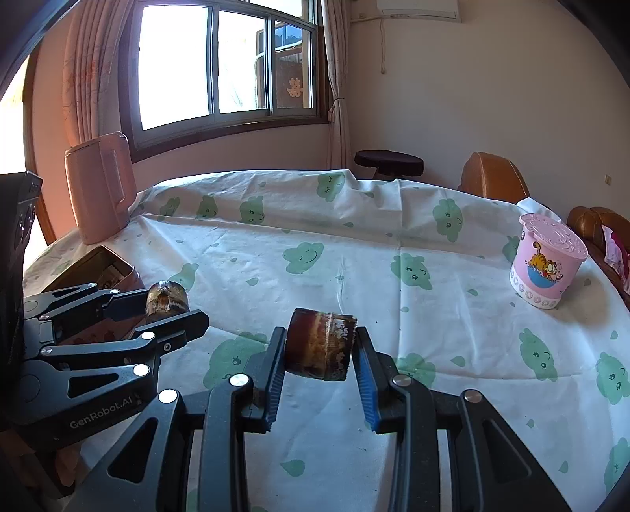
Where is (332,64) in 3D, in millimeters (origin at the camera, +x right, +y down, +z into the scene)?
(131, -1848, 1563)

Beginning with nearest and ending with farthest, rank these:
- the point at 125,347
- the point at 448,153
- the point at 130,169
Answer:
the point at 125,347
the point at 130,169
the point at 448,153

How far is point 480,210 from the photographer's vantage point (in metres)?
0.28

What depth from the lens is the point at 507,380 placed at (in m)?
0.13

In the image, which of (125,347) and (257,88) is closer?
(125,347)

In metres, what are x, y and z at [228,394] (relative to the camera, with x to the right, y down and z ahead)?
(-0.030, 0.041, 0.069)

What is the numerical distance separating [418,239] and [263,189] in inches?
9.51

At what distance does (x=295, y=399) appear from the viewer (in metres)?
0.14

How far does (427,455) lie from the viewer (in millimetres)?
44

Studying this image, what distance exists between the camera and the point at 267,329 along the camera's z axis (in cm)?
19.2

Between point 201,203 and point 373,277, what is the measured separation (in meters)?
0.32

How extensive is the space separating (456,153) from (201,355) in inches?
94.38

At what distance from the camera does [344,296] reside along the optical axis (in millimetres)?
222

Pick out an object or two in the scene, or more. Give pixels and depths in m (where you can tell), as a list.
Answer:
- pink jug (100, 193)
- pink cartoon cup (547, 260)
- box (98, 264)
- dark stool (388, 161): 1.695 m

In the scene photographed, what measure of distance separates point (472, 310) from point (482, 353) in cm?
5.2

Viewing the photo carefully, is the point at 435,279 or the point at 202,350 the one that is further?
the point at 435,279

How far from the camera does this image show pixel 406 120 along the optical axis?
6.076ft

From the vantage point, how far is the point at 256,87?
4.478 feet
